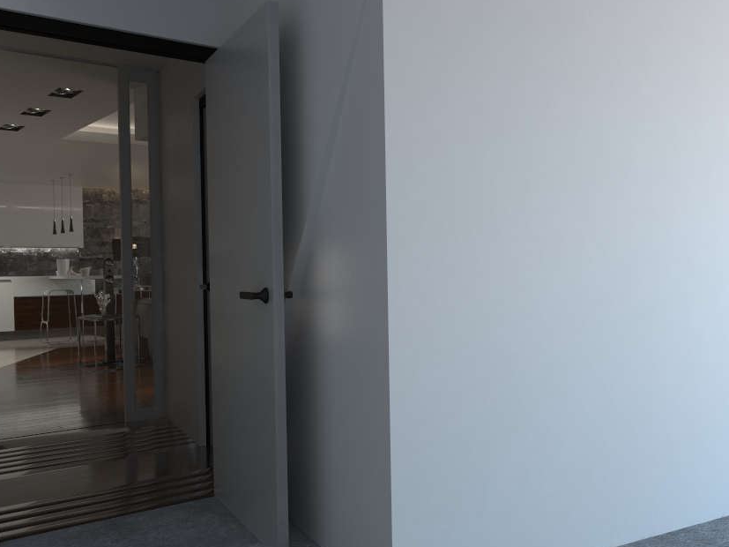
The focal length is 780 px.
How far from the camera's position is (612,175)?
281 cm

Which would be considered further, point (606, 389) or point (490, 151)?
point (606, 389)

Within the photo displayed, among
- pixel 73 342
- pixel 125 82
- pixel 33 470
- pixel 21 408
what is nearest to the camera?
pixel 33 470

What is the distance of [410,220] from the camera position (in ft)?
8.01

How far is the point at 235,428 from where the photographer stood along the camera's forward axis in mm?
3371

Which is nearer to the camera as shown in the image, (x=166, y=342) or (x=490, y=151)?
(x=490, y=151)

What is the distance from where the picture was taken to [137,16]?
350 cm

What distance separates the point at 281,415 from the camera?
2.89 m

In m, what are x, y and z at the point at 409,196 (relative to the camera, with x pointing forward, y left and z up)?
(2.44, -0.14, 0.24)

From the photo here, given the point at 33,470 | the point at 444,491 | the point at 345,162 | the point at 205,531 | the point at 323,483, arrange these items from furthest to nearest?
the point at 33,470, the point at 205,531, the point at 323,483, the point at 345,162, the point at 444,491

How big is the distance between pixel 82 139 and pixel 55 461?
5.23m

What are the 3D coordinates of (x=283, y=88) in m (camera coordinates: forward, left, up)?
(3.11, 0.31, 0.73)

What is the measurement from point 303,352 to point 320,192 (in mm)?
655

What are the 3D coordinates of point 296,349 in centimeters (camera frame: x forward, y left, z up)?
(320, 27, -31)

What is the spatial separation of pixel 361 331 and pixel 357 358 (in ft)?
0.34

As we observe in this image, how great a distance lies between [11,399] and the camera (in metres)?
6.92

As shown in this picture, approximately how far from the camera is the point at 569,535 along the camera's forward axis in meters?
2.72

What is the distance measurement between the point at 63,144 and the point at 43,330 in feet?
16.2

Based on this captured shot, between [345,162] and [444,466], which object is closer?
[444,466]

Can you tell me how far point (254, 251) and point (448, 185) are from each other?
3.03ft

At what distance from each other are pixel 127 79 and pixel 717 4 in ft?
13.4

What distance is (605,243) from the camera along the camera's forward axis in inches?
110

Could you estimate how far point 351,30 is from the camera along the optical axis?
2591 mm
